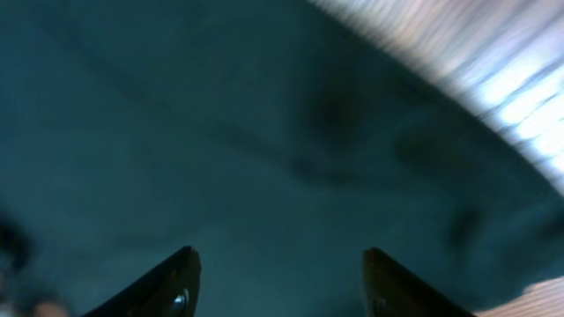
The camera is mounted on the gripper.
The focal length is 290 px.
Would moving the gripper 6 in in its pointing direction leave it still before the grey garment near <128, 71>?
no
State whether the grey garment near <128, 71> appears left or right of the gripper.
left
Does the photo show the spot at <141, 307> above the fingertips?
no
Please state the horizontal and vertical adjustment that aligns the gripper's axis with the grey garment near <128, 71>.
left: 3.2 in / up: 2.0 in
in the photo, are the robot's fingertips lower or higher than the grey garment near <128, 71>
lower
